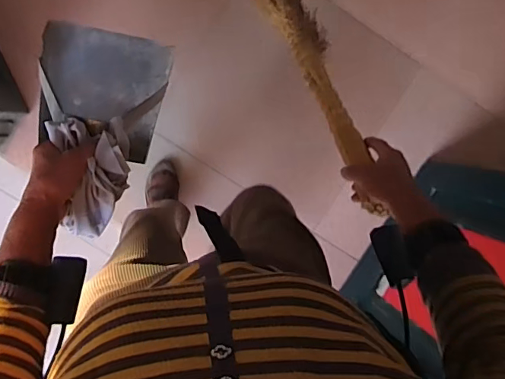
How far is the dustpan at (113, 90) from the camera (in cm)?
100.1
